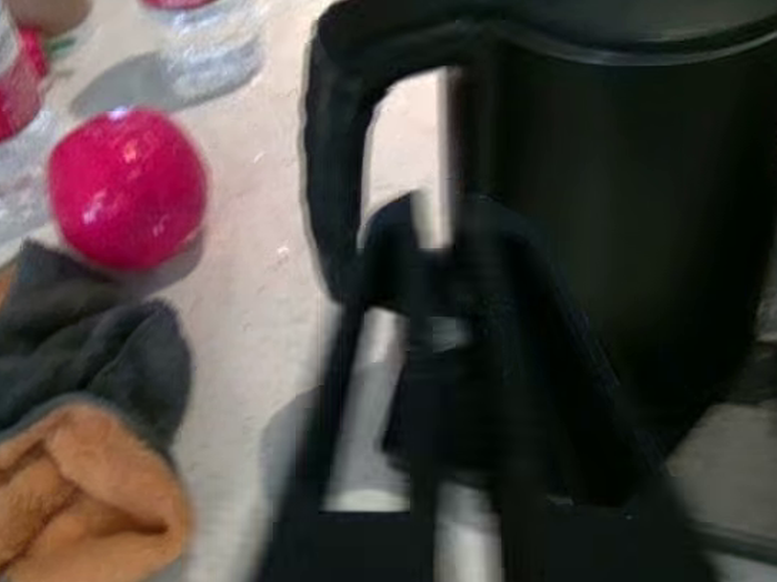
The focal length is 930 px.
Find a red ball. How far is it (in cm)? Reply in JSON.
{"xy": [126, 169], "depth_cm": 43.2}
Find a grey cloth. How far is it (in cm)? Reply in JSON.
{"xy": [74, 340], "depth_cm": 42.0}
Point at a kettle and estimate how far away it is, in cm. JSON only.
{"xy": [614, 7], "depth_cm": 26.9}
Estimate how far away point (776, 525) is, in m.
0.36
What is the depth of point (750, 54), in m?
0.26
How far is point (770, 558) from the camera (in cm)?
35.1
